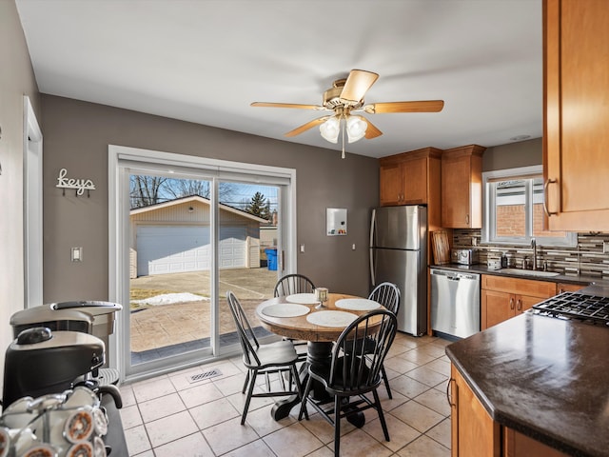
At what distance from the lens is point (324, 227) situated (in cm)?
428

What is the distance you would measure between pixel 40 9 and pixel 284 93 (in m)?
1.48

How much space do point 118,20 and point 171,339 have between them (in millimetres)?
2814

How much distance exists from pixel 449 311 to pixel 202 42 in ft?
12.7

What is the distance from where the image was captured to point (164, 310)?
10.9 ft

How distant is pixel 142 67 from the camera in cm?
216

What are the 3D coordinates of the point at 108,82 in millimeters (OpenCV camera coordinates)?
(-1413, -1050, 2367)

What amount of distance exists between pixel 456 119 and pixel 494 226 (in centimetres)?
185

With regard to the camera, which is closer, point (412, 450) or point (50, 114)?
point (412, 450)

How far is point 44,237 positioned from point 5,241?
144 cm

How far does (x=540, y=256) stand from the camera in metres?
3.85

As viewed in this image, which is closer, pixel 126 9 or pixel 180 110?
pixel 126 9

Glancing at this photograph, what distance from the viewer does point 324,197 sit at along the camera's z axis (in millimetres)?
4301

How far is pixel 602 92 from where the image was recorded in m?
1.05

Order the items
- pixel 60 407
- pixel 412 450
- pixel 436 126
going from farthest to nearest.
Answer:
pixel 436 126, pixel 412 450, pixel 60 407

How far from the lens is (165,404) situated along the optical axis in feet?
8.63

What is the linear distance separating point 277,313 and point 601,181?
2002 mm

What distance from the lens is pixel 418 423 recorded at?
7.84 ft

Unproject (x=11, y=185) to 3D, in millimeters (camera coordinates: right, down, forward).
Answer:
(-1280, -189, 1440)

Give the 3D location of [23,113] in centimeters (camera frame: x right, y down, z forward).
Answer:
(-149, -61, 175)

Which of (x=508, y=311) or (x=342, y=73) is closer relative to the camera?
(x=342, y=73)

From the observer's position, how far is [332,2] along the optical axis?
1.54 meters

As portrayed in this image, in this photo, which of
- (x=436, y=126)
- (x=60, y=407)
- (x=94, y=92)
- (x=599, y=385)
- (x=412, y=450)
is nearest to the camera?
(x=60, y=407)
